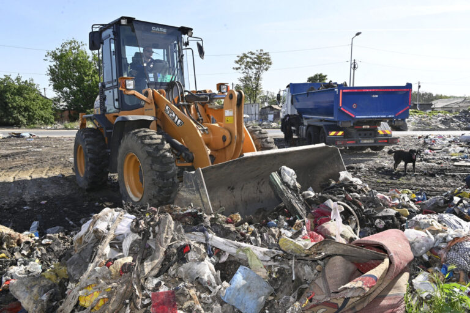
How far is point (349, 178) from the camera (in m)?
4.949
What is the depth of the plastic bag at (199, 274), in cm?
273.8
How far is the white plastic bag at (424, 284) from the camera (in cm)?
266.0
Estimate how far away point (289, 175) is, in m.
4.359
